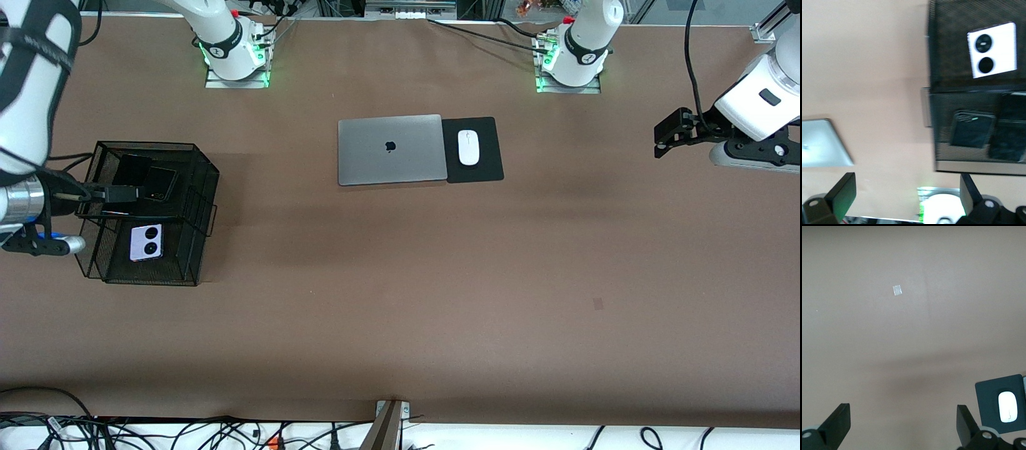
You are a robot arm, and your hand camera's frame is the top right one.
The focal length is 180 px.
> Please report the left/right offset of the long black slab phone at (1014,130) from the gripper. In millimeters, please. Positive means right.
+186
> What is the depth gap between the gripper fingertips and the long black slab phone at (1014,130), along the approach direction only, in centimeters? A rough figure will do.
17
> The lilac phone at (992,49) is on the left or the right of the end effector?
right
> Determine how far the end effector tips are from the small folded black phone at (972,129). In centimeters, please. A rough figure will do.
22
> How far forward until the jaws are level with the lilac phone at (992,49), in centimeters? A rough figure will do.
17
